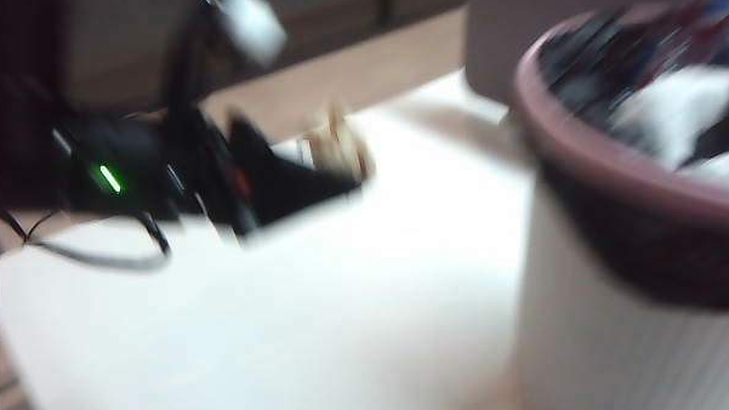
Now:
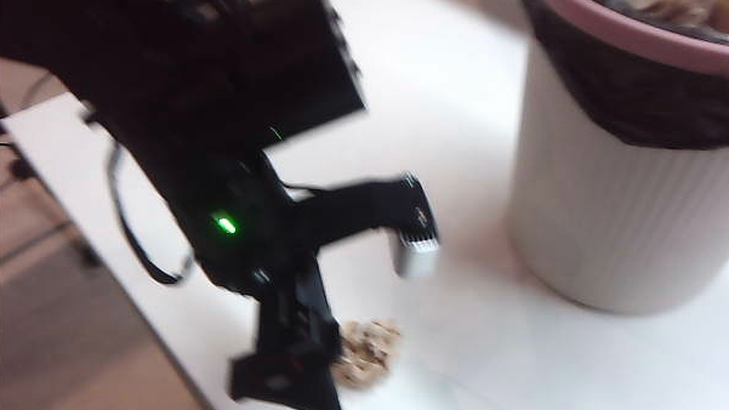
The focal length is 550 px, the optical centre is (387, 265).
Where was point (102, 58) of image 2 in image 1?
moved
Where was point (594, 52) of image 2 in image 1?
[610, 208]
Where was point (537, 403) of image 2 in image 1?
out of view
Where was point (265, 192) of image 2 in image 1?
moved
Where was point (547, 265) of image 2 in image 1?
out of view
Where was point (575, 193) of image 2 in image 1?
[592, 355]
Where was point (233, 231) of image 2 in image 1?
moved
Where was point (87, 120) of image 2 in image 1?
moved
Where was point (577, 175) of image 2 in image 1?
[594, 335]
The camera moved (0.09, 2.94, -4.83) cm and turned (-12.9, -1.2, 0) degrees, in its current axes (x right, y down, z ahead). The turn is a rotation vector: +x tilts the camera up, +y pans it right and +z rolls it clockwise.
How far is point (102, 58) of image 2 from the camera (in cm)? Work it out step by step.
Match in image 1: it moved, so can't triangulate
Depth: about 21.4 cm
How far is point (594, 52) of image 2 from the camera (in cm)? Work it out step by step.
Match in image 1: (610, 208)
Lens distortion: small
Corrected for the turn = (610, 208) rotated by (12.9, 1.2, 0) degrees = (635, 76)
Disparity in x = 635 - 594 = 41 px
Pixels from centre = 635 - 387 = 248 px
Depth = (focal length * move right - pixels from centre * move ahead) / disparity = (550 * 0.09 - 248 * (-4.83)) / 41 = (49.5 - (-1197.84)) / 41 = 1247.34 / 41 = 30.4 cm
